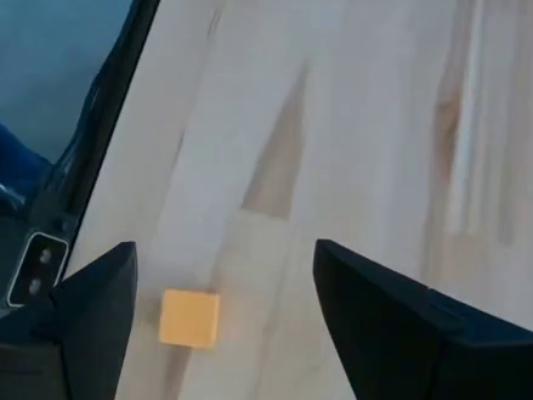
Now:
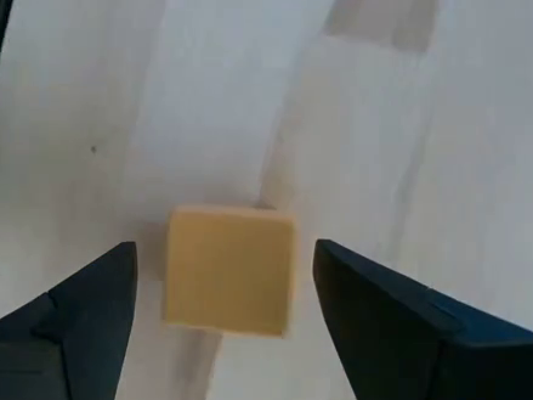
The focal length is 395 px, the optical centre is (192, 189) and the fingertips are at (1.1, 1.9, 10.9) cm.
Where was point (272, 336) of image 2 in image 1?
[206, 347]
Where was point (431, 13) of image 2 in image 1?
[289, 201]
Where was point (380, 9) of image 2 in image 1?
[266, 198]
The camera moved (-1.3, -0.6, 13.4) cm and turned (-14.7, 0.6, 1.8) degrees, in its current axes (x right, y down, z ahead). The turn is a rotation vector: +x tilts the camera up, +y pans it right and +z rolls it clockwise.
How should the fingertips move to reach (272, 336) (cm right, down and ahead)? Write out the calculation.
Same point in image 1: (206, 347)
Lens distortion: small
Corrected for the turn = (206, 347) rotated by (14.7, -0.6, -1.8) degrees = (204, 238)
Shift in y = 238 − 336 = -98 px
Pixels from centre = 238 − 189 = 49 px
Depth = (focal length × move down − pixels from centre × move ahead) / shift = (395 × (-0.6) − 49 × 13.4) / (-98) = (-237 − 656.6) / (-98) = -893.6 / (-98) = 9.1 cm
Right of the camera = (x − centre x) × depth / focal length = (272 − 192) × 9.1 / 395 = 1.8 cm
Down from the camera = (y − centre y) × depth / focal length = (336 − 189) × 9.1 / 395 = 3.4 cm
Offset = (right, down, depth) − fingertips = (1.8, 3.4, 9.1) − (1.1, 1.9, 10.9) = (0.7, 1.5, -1.8) cm
If I closed now, would that point be between the fingertips? yes
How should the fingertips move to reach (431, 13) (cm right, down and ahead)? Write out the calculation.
Same point in image 1: (289, 201)
Lens distortion: small
Corrected for the turn = (289, 201) rotated by (14.7, -0.6, -1.8) degrees = (286, 95)
Shift in x = 286 − 431 = -145 px
Pixels from centre = 286 − 192 = 94 px
Depth = (focal length × move right − pixels from centre × move ahead) / shift = (395 × (-1.3) − 94 × 13.4) / (-145) = (-513.5 − 1259.6) / (-145) = -1773.1 / (-145) = 12.2 cm
Right of the camera = (x − centre x) × depth / focal length = (431 − 192) × 12.2 / 395 = 7.4 cm
Down from the camera = (y − centre y) × depth / focal length = (13 − 189) × 12.2 / 395 = -5.4 cm
Offset = (right, down, depth) − fingertips = (7.4, -5.4, 12.2) − (1.1, 1.9, 10.9) = (6.3, -7.3, 1.3) cm
If I closed now, would that point be between the fingertips? no
